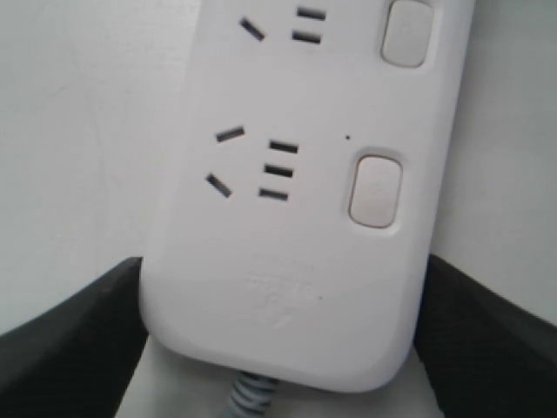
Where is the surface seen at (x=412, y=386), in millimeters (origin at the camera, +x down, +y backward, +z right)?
(59, -129, 40)

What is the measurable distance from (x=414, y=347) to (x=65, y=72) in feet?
0.47

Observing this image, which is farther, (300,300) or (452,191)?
(452,191)

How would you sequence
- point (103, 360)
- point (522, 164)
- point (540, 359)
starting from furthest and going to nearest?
point (522, 164)
point (103, 360)
point (540, 359)

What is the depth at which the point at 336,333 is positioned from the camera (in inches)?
3.99

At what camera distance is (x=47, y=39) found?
145mm

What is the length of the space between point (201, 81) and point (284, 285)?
5.6 centimetres

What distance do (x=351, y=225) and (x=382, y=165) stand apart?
0.02 meters

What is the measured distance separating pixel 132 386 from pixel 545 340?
114mm

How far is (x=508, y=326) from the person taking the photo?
0.08 meters

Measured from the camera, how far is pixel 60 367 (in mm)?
76

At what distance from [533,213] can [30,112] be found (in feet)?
0.54

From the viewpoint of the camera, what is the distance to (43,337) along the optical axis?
77 millimetres

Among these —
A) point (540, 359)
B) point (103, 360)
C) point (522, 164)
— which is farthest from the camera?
point (522, 164)

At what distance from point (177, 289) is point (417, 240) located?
0.06 metres

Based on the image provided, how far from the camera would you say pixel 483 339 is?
8.4 centimetres

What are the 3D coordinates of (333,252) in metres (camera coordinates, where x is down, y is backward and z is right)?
(0.015, -0.105, 0.014)

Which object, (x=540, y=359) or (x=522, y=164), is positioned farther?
(x=522, y=164)

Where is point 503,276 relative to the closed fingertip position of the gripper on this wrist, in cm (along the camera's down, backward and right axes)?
(-0.6, -1.2, 6.7)

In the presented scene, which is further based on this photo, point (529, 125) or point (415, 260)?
point (529, 125)

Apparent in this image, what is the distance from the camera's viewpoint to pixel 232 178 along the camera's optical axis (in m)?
0.11

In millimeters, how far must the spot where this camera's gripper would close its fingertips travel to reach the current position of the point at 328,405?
37

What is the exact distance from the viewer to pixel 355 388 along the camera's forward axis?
0.10 m

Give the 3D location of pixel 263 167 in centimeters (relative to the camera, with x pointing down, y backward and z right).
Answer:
(-0.6, -10.7, -0.3)

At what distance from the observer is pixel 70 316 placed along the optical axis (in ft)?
0.28

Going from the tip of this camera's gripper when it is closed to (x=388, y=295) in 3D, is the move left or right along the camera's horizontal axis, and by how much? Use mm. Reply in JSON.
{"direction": "right", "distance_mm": 25}

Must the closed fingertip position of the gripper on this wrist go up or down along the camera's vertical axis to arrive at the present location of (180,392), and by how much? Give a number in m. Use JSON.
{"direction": "down", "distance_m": 0.030}
